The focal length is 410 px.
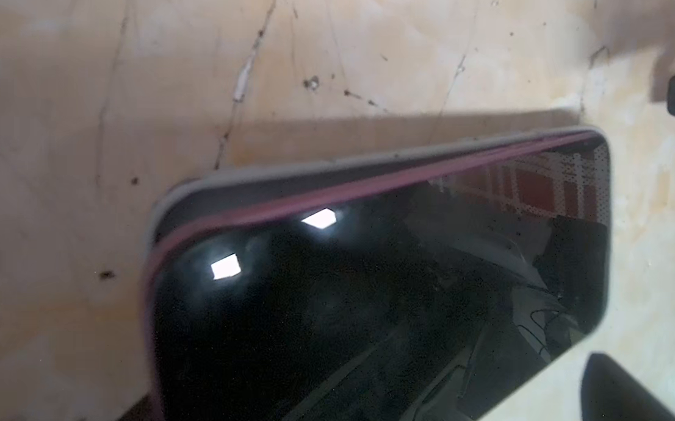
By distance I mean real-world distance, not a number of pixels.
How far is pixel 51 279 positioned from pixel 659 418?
0.12 meters

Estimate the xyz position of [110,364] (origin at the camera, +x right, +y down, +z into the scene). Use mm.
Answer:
(-48, 30, 103)

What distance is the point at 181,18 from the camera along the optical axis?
0.09 metres

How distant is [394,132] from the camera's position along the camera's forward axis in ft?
0.37

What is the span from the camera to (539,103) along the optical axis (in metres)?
0.13

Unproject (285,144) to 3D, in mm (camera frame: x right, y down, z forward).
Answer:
(-12, -16, 104)

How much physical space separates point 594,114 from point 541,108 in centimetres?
2.9

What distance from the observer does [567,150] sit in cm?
12.8

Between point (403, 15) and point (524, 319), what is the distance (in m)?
0.10

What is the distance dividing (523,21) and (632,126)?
0.07 metres

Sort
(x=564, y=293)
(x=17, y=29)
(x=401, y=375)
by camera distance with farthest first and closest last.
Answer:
(x=564, y=293) > (x=401, y=375) > (x=17, y=29)

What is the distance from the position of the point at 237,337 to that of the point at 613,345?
0.552 feet

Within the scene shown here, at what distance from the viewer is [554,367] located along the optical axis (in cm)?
16.2

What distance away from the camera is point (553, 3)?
123 millimetres

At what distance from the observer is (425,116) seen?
0.12 meters

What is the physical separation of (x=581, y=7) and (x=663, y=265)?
0.12 metres

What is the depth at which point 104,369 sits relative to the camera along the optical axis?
0.339 feet

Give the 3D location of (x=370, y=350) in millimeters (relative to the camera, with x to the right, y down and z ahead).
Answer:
(9, 31, 105)

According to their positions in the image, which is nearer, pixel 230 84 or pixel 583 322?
pixel 230 84

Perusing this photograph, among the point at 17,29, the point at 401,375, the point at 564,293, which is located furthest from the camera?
the point at 564,293

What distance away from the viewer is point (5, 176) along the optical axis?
3.47 inches

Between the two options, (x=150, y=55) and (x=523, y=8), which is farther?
(x=523, y=8)

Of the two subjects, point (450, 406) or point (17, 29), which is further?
point (450, 406)
